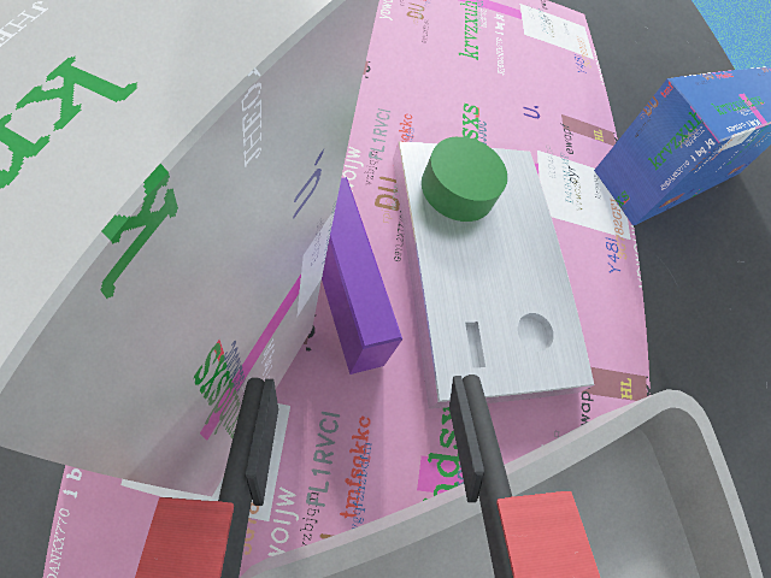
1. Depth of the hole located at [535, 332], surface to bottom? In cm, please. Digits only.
0.5
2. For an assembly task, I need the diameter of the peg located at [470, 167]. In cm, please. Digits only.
3.4
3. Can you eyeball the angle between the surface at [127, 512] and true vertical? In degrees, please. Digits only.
90
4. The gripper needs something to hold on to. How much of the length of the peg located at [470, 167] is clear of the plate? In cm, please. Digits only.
1.6
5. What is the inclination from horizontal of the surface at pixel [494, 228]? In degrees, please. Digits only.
0
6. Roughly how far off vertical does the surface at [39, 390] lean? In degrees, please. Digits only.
0
